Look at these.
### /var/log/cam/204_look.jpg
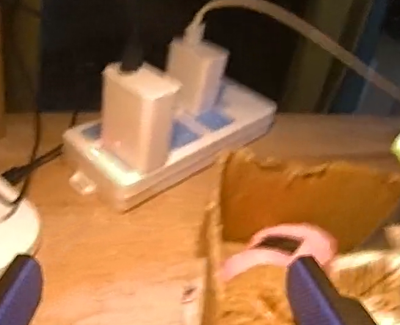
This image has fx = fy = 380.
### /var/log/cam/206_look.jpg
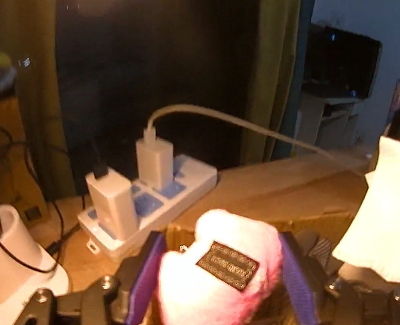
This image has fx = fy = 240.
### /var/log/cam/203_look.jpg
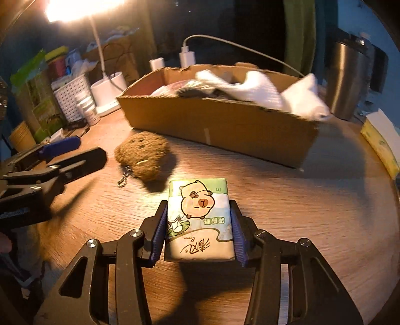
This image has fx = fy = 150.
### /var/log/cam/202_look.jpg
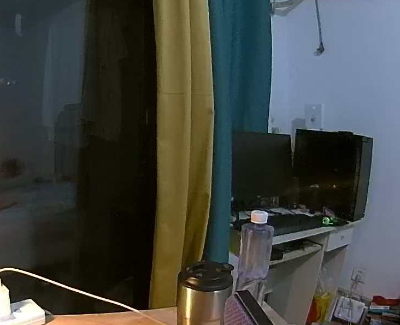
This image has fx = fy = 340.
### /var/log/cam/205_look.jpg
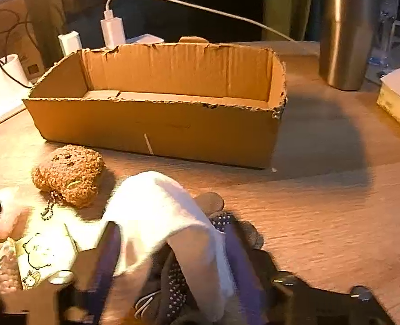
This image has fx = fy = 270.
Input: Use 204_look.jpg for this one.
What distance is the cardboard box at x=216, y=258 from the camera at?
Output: 14.2cm
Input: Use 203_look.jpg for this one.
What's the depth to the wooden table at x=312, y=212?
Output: 11.4cm
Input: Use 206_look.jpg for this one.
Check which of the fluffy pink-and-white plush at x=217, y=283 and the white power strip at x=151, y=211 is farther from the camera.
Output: the white power strip
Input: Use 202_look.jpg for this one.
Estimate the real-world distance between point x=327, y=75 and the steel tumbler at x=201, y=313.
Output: 193.4cm
